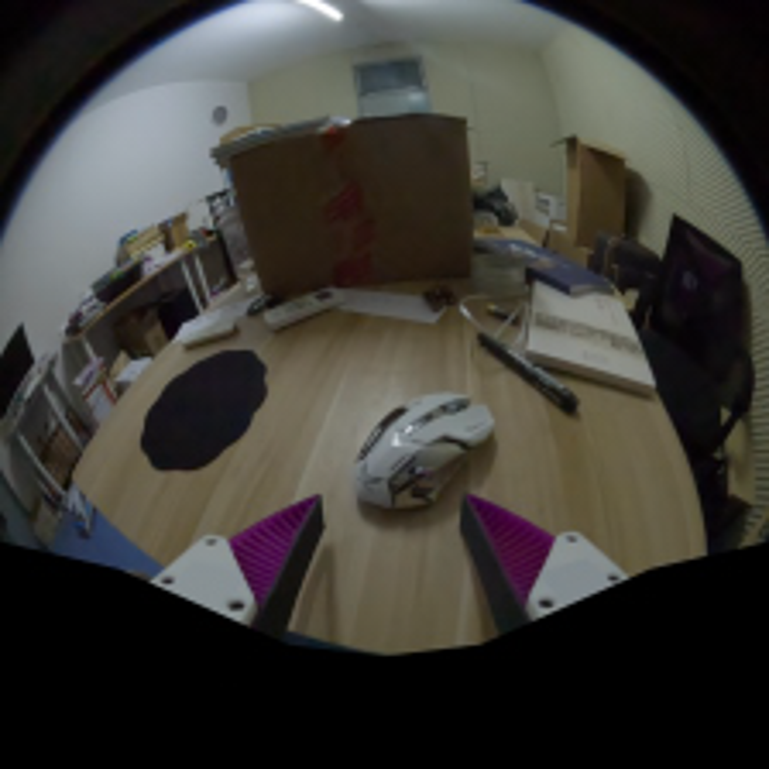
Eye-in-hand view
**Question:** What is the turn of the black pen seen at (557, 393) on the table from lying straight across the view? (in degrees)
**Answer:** 62°

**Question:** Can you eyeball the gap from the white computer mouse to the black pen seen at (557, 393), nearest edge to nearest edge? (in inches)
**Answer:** 3.1 in

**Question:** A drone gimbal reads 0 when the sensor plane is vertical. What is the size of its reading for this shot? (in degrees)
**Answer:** 40°

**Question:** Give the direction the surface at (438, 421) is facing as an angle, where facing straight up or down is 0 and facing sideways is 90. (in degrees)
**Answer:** 13°

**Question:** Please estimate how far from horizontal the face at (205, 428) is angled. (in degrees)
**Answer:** 0°

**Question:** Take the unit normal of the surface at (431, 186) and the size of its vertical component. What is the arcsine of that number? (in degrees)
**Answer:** 0°

